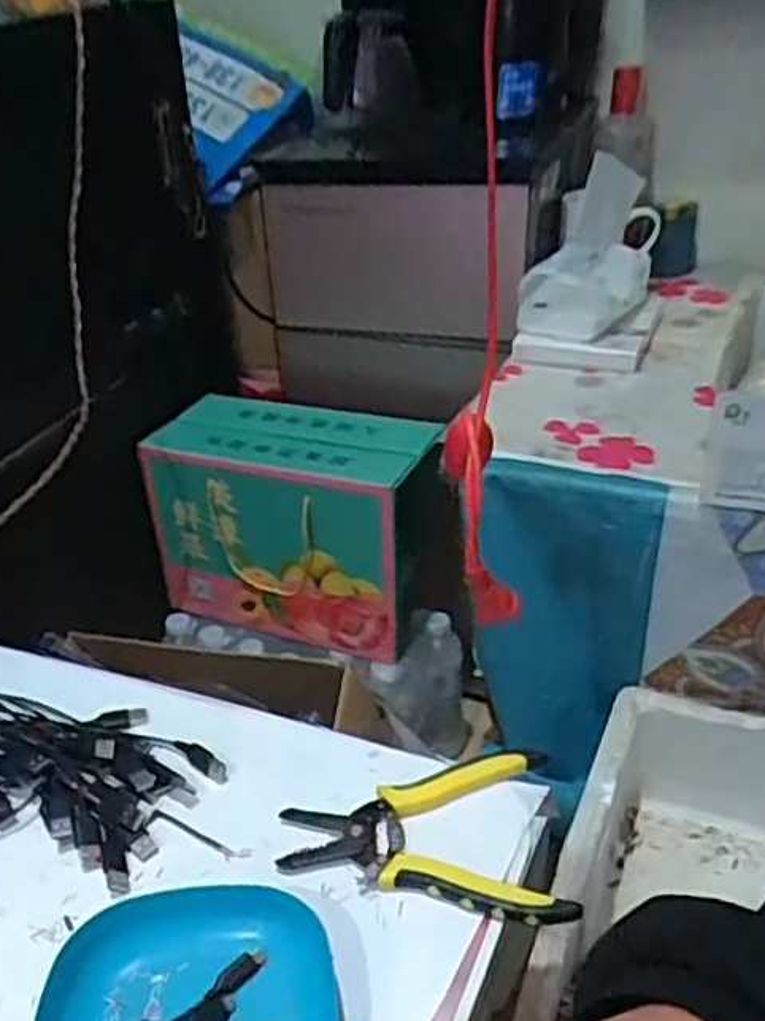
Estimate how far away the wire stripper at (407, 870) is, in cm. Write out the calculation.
Edges: (281, 823), (533, 757)
True span ≈ 15.1 cm
Apparent span = sqrt((533 - 281)^2 + (823 - 757)^2) = 260 px
Focal length ≈ 930 px
Distance from the camera = focal length * true span / apparent span = 930 * 15.1 / 260 = 54.0 cm
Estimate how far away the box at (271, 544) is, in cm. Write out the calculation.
Edges: (149, 508), (435, 508)
True span ≈ 35.4 cm
Apparent span = 435 - 149 = 286 px
Distance from the camera = focal length * true span / apparent span = 930 * 35.4 / 286 = 115.1 cm
